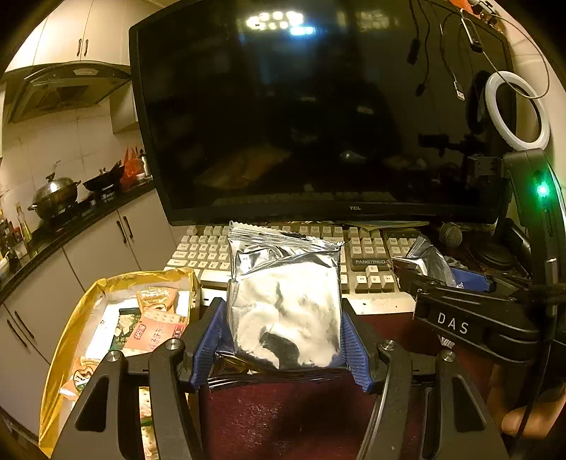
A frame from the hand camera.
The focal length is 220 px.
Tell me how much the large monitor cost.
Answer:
Can't tell from the photo.
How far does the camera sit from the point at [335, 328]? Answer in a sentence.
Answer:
Seen from the camera, the point at [335, 328] lies at a depth of 97mm.
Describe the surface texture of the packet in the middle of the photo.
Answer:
Shiny and crinkled, like foil.
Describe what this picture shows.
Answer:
A black gripper holds a shiny silver packet above a dark red surface, with a box of snack packets on the left, a beige keyboard and a large dark monitor behind it, and a kitchen in the background.
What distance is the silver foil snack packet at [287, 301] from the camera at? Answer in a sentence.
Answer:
From the viewpoint of this photo, the silver foil snack packet at [287, 301] is 101mm away.
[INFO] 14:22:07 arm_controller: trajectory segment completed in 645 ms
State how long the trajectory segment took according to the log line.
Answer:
The trajectory segment took 645 ms.
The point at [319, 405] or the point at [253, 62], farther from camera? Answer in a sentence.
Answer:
Depth comparison of the point at [319, 405] and the point at [253, 62]: the farther is the point at [253, 62].
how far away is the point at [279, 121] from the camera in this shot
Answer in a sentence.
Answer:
The z-distance from the camera to the point at [279, 121] is 286mm.
